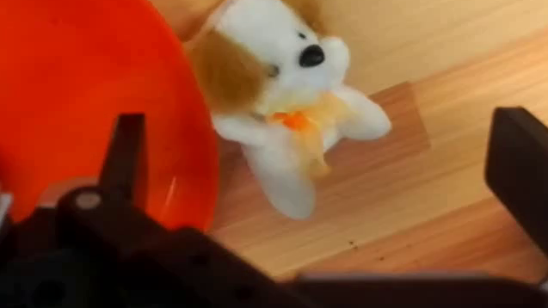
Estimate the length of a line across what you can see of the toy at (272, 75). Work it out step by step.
Actual span ≈ 6.3 cm
Edge pixels: (218, 3), (329, 149)
Span in the image = √((329 − 218)² + (149 − 3)²) = 183 px
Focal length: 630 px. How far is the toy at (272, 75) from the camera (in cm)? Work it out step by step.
Distance from the camera = focal length × actual span ÷ span in the image = 630 × 6.3 ÷ 183 = 21.7 cm
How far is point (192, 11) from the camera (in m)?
0.22
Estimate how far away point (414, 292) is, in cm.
9.4
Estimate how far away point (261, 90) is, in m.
0.21
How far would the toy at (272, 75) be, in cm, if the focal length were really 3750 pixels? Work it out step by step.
Distance from the camera = focal length × actual span ÷ span in the image = 3750 × 6.3 ÷ 183 = 129.1 cm
